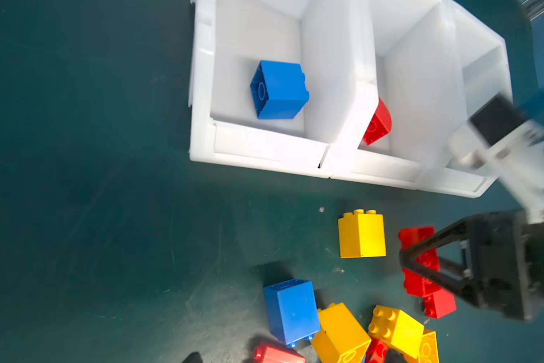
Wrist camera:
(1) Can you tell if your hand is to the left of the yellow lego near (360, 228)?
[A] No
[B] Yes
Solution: B
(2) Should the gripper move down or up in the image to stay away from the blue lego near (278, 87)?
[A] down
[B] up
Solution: A
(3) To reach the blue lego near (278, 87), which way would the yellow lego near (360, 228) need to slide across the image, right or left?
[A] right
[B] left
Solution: B
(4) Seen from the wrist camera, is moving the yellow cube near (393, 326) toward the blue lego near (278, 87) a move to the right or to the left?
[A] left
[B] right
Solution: A
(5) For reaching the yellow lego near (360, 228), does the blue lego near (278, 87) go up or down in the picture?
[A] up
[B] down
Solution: B
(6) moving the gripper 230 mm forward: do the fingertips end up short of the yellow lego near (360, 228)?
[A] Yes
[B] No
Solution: B
